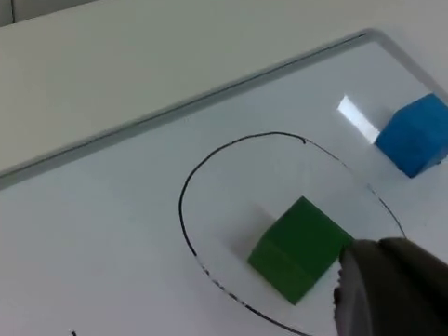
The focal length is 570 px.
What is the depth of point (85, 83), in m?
0.56
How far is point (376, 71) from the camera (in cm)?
62.4
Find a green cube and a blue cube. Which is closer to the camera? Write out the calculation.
Green cube: pixel (300, 247), depth ≈ 41.7 cm
Blue cube: pixel (414, 140), depth ≈ 51.6 cm
Comparison: 41.7 < 51.6
Closer: green cube
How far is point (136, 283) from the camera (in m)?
0.44
